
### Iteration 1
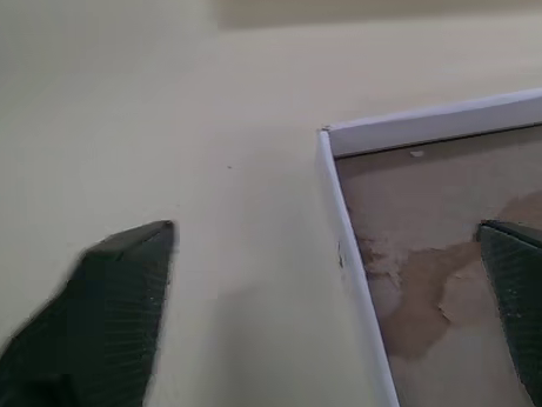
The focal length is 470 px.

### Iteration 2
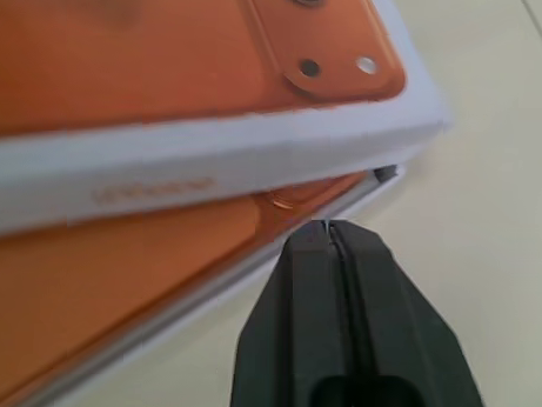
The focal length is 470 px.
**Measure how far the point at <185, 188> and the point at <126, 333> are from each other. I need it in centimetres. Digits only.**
4.3

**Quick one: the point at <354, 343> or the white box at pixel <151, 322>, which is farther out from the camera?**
white box at pixel <151, 322>

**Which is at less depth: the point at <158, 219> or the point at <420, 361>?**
point at <420, 361>

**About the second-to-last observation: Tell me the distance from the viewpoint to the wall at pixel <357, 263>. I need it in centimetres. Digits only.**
11.3

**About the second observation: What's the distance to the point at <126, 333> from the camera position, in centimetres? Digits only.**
12.8

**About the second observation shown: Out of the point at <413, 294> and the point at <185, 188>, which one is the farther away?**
point at <185, 188>

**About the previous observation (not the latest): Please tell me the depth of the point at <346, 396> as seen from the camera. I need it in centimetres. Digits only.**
11.3

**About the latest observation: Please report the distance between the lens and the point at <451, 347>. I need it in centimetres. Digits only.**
6.4

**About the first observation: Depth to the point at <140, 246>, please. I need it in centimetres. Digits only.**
8.3

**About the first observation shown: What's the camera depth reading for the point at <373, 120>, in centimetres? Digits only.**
12.6

